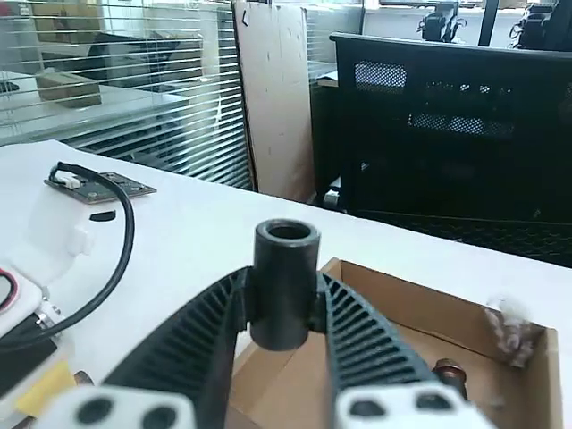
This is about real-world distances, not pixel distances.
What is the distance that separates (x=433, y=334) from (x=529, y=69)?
0.532 metres

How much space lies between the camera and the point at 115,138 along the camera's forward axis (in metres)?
0.962

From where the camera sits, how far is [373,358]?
0.294 ft

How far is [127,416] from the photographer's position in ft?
0.231

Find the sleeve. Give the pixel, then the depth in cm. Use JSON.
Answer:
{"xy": [286, 281], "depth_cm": 11.8}

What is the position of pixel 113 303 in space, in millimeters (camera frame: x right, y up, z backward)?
(-156, -76, -349)

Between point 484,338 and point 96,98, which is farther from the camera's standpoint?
point 96,98

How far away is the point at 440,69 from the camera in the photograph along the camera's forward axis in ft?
2.263

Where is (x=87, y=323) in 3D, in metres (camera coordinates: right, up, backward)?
(-0.167, -0.087, -0.325)

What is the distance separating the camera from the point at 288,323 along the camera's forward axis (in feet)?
0.406

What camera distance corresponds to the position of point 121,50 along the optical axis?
3.512 ft

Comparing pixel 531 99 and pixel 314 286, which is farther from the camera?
pixel 531 99

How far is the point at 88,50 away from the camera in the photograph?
101.6 centimetres

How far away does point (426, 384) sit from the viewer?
8.0 cm

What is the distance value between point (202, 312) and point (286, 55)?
1.152 metres

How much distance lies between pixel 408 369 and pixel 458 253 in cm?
36.4

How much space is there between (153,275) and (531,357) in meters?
0.321

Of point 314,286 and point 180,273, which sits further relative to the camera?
point 180,273
